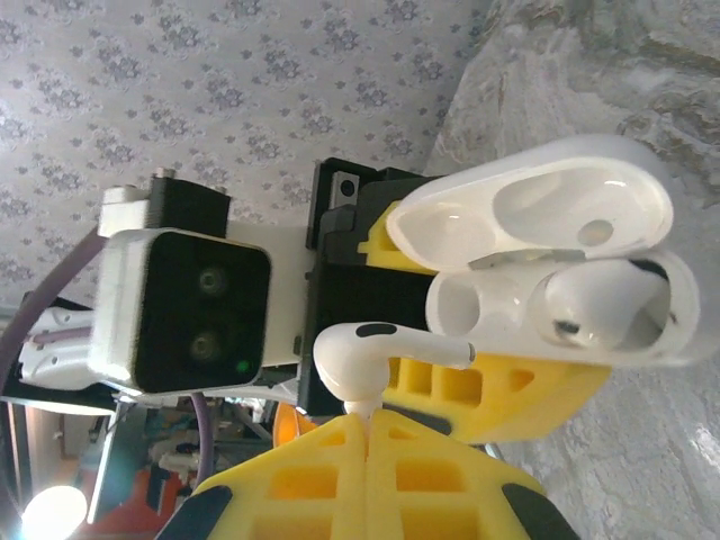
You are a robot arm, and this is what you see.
The actual distance between the lid seen at (529, 196) and the seated earbud seen at (596, 304) is close to 2.3 centimeters.
The camera depth at the free well seen at (457, 304) is 10.3 centimeters.
Straight-line distance, the held earbud seen at (367, 349) to pixel (420, 159): 63.1 centimeters.
From where the picture was taken, the seated earbud seen at (596, 304) is about 7.7 centimeters away.
